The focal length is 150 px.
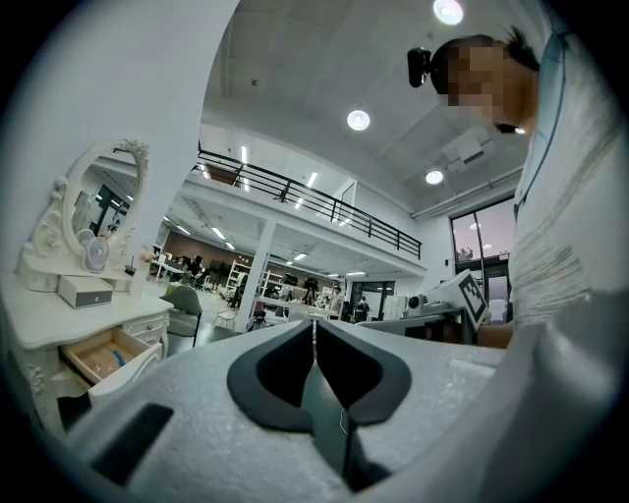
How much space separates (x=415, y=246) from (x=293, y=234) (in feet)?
14.66

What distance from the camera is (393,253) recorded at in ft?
13.88

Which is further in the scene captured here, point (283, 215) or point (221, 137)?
point (221, 137)

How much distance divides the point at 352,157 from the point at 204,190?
412.3cm

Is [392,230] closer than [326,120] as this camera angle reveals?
No

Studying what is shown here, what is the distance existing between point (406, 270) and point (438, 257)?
1319 millimetres

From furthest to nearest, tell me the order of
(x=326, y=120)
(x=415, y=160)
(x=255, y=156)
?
1. (x=255, y=156)
2. (x=415, y=160)
3. (x=326, y=120)

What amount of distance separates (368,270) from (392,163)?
3847 millimetres

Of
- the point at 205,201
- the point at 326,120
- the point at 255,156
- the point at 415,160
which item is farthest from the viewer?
the point at 255,156

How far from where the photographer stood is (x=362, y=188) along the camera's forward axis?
476.2 cm

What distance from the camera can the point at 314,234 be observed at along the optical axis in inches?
136.28

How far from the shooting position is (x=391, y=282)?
589.4 cm

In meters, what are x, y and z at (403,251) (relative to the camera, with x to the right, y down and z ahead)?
(3.032, 0.136, 4.640)

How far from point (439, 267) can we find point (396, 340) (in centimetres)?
587.3

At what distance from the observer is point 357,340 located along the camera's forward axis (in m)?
0.07

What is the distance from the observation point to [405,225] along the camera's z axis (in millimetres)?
5116

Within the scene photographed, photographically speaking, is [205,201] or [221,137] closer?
[205,201]

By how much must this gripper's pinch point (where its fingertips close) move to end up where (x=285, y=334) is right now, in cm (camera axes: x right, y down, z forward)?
(-2.5, -0.3, -3.1)

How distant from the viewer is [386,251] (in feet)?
13.55

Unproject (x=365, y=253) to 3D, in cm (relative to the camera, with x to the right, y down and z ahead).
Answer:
(136.1, 16.1, 389.6)

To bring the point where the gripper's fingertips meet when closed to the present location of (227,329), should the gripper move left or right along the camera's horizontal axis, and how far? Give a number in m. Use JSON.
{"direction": "left", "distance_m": 1.721}

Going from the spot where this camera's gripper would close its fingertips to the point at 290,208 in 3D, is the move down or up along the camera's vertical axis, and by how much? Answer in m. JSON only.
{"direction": "up", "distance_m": 0.950}

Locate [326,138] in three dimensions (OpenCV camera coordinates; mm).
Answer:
(341, -3152, 3665)

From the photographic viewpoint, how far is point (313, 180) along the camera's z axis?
190.97 inches

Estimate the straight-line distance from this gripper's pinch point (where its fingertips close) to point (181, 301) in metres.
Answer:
1.89

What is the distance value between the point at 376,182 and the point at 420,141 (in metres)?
1.88

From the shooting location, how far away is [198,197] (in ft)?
8.76
